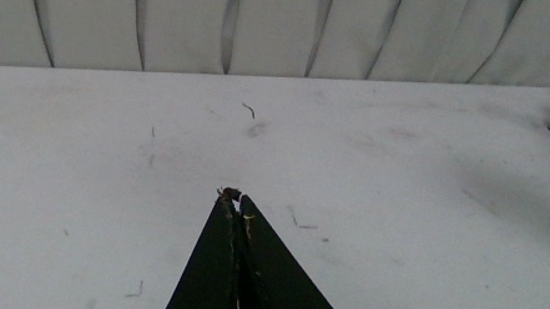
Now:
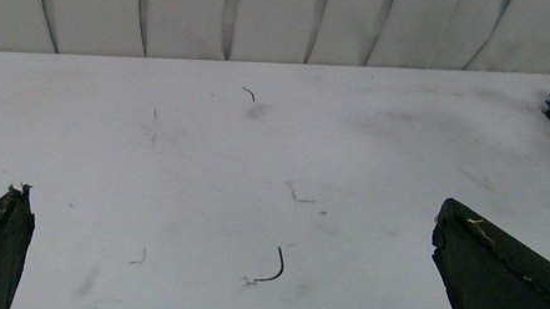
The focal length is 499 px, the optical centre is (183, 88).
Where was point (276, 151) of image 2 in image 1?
[276, 172]
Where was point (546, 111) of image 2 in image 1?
out of view
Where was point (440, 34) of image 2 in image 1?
[444, 48]
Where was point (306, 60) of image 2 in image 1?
[307, 74]
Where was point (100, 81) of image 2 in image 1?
[96, 97]
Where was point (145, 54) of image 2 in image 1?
[142, 68]
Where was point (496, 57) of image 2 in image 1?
[501, 71]
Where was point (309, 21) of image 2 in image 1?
[311, 35]
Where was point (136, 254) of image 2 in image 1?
[133, 286]
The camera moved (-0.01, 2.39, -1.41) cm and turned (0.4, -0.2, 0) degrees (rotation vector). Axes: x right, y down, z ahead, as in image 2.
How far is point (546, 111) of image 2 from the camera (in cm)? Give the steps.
Same point in image 1: out of view, so can't triangulate
Depth by eye ≈ 61.7 cm
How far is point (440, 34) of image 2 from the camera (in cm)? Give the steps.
Same point in image 1: (444, 48)
Lens distortion: small
Corrected for the turn = (444, 48) rotated by (-0.4, 0.2, 0) degrees = (446, 51)
Parallax in y = 51 - 34 = 17 px
Pixels from centre = 51 - 88 = -37 px
Depth = (focal length * move down - pixels from centre * move ahead) / parallax = (499 * 2.39 - (-37) * (-1.41)) / 17 = (1192.61 - 52.17) / 17 = 1140.44 / 17 = 67.1 cm
